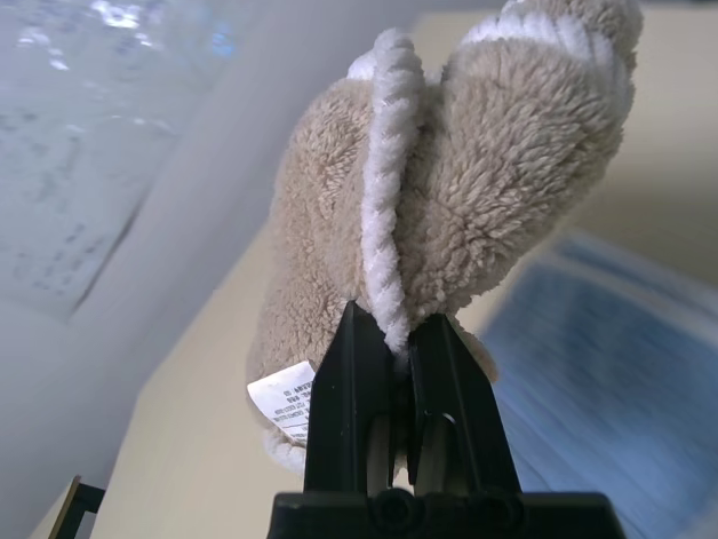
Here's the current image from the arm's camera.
Need the farther of pixel [391, 525] and the small white tag seen at [282, 398] from the camera.
In terms of distance to the camera, between pixel [391, 525] and the small white tag seen at [282, 398] the larger belongs to the small white tag seen at [282, 398].
Let me know the depth of pixel [532, 203].
From where the picture was taken, pixel [532, 203] is about 10.7 cm away.
Measure how far pixel [488, 467] and the small white tag seen at [282, 398] are from each other.
The 3D distance between pixel [488, 467] and the small white tag seen at [282, 398] comes to 7.6 cm.
Give me the range from the camera to pixel [337, 111].
Looking through the camera, pixel [337, 111] is about 13.5 cm away.
How far from the camera would you say pixel [492, 524] is?
Pixel [492, 524] appears at a camera distance of 6.1 cm.
